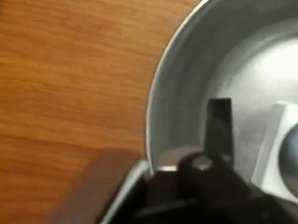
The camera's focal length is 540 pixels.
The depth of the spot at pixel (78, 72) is 249 mm.
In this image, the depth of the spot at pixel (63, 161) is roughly 249 mm.
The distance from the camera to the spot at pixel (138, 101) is 243 mm.
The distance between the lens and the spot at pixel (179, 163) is 125 mm.
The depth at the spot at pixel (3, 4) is 258 mm.
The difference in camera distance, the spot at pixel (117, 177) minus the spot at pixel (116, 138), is -126 mm.
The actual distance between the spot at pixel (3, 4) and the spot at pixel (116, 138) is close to 81 mm.
